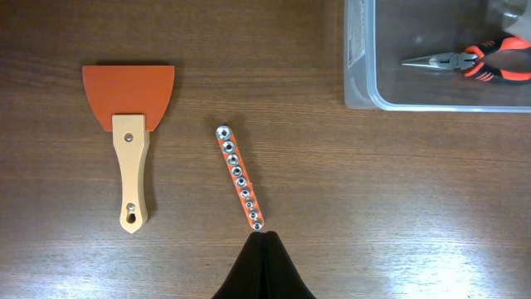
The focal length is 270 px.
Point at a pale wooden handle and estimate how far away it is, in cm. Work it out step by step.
Location: (129, 133)
Endpoints: (129, 114), (136, 229)
Apparent size = sqrt((136 - 129)^2 + (229 - 114)^2) = 115 px
True size: about 12.4 cm
Distance = focal length * true size / apparent size = 270 * 12.4 / 115 = 29.1 cm
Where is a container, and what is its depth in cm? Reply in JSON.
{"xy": [397, 30], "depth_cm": 30.9}
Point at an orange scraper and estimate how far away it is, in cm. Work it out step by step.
Location: (128, 90)
Endpoints: (128, 66), (128, 231)
Apparent size = 231 - 66 = 165 px
True size: about 17.9 cm
Distance = focal length * true size / apparent size = 270 * 17.9 / 165 = 29.3 cm
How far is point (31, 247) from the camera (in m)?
0.306
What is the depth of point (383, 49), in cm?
30.9
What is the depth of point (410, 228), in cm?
31.8
